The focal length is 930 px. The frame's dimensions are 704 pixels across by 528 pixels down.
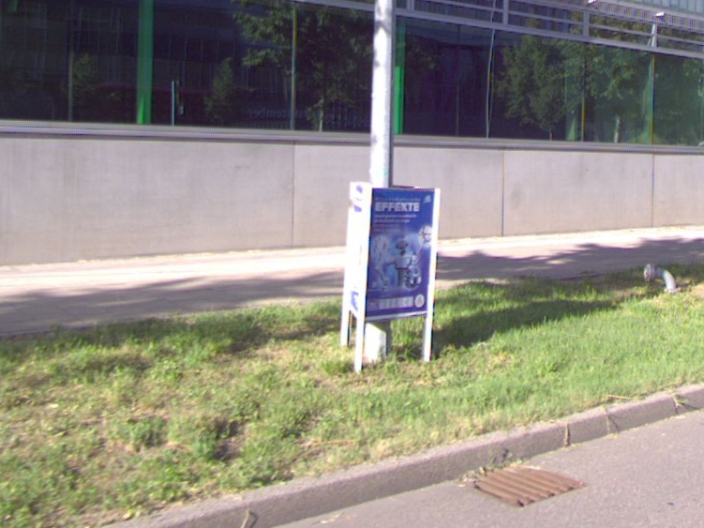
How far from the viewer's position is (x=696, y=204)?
17.0 metres

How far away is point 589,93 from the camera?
897 inches

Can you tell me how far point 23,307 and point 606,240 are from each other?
27.7 feet

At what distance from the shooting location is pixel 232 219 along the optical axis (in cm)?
1157

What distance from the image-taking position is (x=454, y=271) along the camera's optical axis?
10.1m

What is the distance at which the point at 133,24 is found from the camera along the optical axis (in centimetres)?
1055

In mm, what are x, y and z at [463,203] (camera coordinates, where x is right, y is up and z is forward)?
(1670, 853, 13686)

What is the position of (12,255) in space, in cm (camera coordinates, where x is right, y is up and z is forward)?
(-353, 11, 1016)

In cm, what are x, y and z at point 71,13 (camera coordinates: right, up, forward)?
(-302, 262, 1019)

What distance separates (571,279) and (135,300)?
4.56 meters

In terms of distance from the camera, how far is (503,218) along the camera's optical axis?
559 inches

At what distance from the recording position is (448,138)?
43.8 feet

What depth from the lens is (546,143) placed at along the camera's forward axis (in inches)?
574

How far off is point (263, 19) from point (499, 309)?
10.5 metres

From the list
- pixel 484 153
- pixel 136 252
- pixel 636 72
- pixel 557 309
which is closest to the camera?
pixel 557 309

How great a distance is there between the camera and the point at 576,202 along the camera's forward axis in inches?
596

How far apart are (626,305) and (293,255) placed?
13.4 feet

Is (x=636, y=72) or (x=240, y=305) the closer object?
(x=240, y=305)

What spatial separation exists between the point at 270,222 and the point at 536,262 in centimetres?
336

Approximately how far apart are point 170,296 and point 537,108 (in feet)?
239

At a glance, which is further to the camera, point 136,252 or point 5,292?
point 136,252

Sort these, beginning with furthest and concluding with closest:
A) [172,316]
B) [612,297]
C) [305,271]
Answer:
[305,271] > [612,297] > [172,316]

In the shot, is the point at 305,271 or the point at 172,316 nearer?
the point at 172,316
